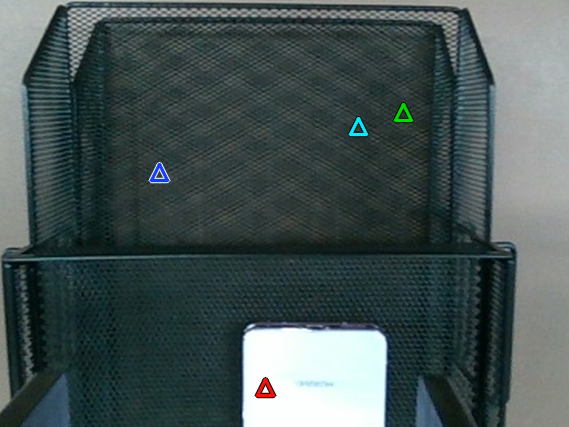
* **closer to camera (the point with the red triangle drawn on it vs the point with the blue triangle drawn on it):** The point with the red triangle drawn on it.
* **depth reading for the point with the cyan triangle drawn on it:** 43.0 centimeters.
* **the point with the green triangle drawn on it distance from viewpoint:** 42.9 centimeters.
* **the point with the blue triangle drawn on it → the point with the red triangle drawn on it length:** 18.7 centimeters.
